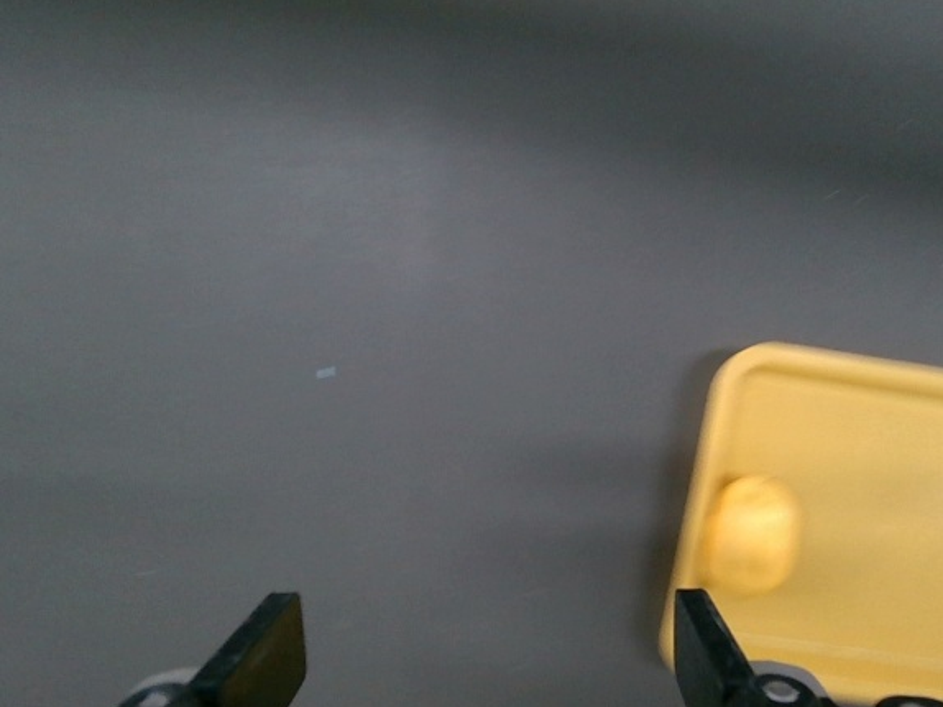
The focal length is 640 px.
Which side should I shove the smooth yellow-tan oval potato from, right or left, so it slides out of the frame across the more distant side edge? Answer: right
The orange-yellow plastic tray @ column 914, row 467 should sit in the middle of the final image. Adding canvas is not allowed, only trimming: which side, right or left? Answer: left
